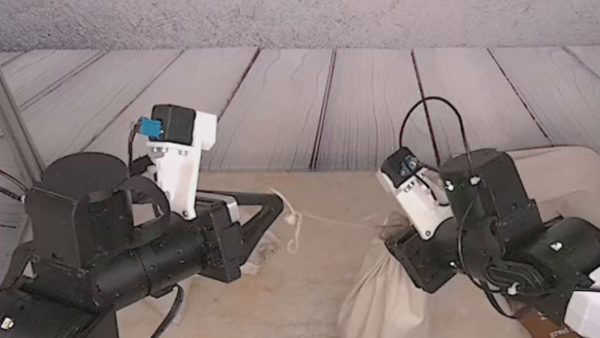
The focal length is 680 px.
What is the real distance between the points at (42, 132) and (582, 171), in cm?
93.4
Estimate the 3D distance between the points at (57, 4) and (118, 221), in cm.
67.6
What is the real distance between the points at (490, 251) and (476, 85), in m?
0.581
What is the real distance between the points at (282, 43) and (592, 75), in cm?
51.0
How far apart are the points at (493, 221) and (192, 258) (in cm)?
26.0
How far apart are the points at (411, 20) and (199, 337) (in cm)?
57.8
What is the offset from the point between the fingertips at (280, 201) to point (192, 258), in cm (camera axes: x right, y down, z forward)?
-6.7, 4.9, -8.1
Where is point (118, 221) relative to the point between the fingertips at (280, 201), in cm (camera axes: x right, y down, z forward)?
-10.5, 1.9, -15.1
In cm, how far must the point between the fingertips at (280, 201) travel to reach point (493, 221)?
19.4
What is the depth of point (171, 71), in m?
1.114
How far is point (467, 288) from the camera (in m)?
1.071
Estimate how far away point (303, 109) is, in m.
1.165
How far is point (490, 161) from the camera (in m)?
0.597
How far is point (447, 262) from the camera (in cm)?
68.7
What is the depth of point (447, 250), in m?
0.680
